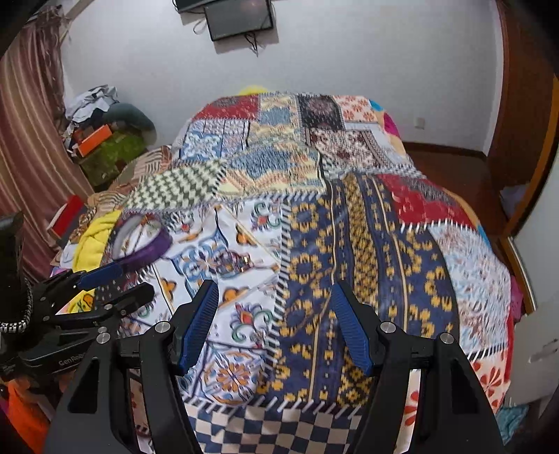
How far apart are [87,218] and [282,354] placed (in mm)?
1000

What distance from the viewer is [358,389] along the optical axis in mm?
119

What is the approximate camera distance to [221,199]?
32.1 cm

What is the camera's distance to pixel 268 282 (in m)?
0.243

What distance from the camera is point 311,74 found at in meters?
1.128

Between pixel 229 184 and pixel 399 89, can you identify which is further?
pixel 399 89

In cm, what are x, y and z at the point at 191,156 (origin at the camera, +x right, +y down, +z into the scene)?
(-23.1, -21.3, 56.2)

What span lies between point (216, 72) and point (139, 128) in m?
0.756

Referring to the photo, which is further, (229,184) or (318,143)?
(318,143)

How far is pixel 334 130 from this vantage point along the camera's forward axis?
605 mm

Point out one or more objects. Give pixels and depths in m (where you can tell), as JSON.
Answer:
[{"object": "purple tape roll", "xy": [143, 241], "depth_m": 0.287}, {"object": "striped curtain", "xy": [28, 140]}]

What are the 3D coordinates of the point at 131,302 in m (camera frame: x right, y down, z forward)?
(-0.109, 0.055, 0.135)

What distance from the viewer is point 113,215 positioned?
0.481m

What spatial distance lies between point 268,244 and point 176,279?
13.1 cm

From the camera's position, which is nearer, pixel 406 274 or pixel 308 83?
pixel 406 274

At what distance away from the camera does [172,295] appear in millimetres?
241

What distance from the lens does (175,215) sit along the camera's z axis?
0.349 metres

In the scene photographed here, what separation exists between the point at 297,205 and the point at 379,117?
597 mm
